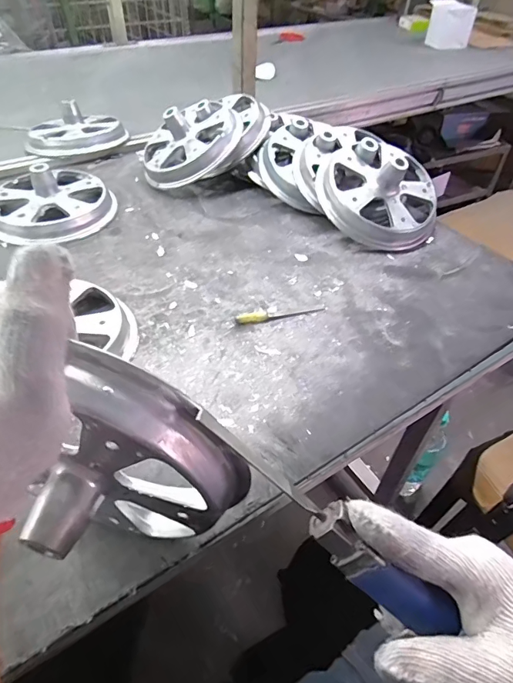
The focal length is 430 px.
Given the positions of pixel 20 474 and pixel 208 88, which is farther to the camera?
pixel 208 88

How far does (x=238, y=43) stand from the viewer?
0.892 metres

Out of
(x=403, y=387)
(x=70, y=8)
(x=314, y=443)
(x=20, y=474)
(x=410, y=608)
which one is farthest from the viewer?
(x=70, y=8)

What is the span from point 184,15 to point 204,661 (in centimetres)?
245.7

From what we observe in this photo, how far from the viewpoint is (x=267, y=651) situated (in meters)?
0.737

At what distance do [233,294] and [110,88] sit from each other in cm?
99.0

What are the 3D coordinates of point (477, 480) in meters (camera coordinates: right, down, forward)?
(0.288, 0.181, 0.561)

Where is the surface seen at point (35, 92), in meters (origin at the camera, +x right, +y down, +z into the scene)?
(-0.582, -0.655, 1.136)

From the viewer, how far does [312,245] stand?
70.1cm

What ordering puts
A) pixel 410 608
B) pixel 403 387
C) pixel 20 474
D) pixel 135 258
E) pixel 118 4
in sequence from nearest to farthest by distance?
pixel 20 474
pixel 410 608
pixel 403 387
pixel 135 258
pixel 118 4

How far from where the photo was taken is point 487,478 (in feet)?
1.796

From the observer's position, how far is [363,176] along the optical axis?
698 millimetres

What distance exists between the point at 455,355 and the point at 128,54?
124.0 cm

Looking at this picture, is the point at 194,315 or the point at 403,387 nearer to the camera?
the point at 403,387

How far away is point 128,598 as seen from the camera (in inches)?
13.70

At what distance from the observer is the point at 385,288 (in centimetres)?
62.9

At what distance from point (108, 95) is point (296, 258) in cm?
94.4

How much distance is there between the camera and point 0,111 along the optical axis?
1.109 m

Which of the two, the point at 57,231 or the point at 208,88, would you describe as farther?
the point at 208,88

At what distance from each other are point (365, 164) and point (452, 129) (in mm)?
1031

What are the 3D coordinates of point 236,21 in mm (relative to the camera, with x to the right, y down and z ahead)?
(-39, -643, 866)

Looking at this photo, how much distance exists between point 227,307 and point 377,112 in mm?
1058

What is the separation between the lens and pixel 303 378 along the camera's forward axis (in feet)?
1.671
